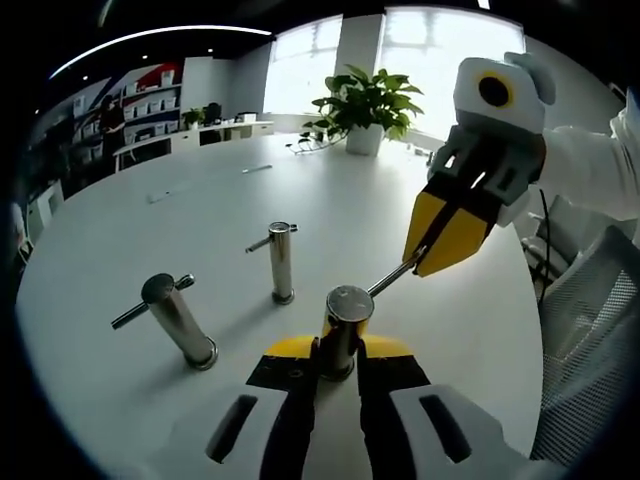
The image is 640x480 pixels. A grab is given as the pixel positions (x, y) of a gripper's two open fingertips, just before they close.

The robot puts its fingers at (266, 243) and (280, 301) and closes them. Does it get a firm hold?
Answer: Yes

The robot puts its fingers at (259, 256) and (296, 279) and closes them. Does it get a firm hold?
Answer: Yes

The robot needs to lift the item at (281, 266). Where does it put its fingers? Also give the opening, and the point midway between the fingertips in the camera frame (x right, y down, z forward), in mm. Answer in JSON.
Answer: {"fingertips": [[247, 259], [312, 269]], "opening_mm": 47, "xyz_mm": [-38, 14, 142]}

